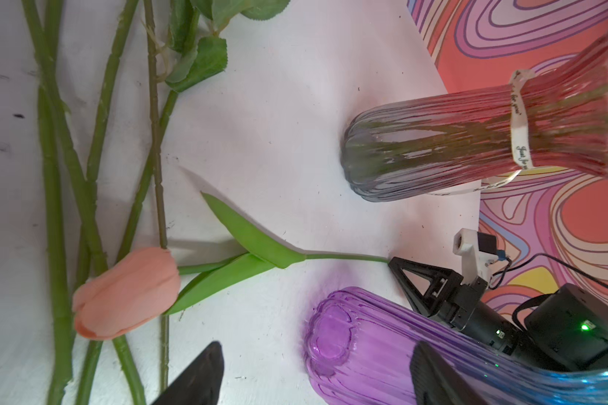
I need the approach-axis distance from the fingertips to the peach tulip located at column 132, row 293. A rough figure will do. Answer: 1 in.
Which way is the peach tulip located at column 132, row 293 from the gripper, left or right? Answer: Left.
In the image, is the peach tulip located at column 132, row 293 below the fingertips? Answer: No.
